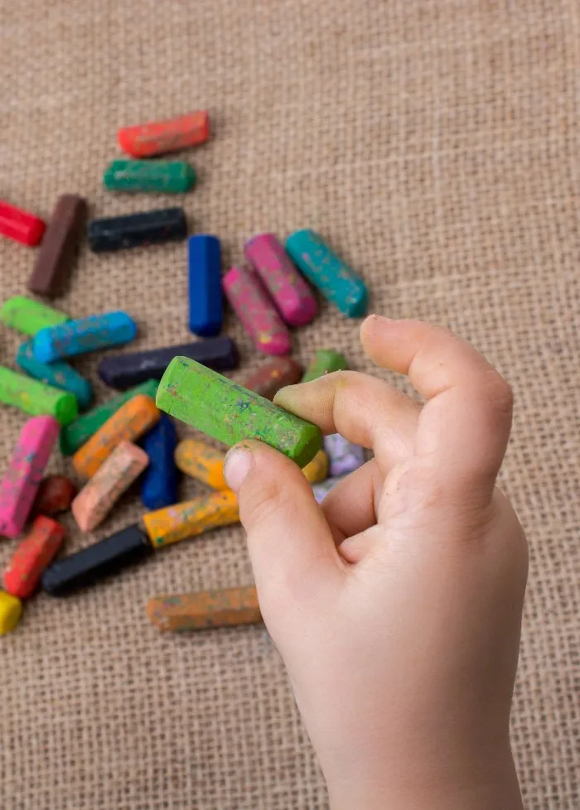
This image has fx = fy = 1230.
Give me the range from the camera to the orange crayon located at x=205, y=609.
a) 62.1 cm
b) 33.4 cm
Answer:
b
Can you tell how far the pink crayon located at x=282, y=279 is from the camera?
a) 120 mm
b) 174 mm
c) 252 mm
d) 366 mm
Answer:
d
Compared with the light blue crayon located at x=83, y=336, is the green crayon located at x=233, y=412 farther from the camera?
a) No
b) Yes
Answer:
a
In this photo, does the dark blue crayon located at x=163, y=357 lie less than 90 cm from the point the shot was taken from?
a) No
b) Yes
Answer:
b
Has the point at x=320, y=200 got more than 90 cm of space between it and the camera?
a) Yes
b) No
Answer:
b
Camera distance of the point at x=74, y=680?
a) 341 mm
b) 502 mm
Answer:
a
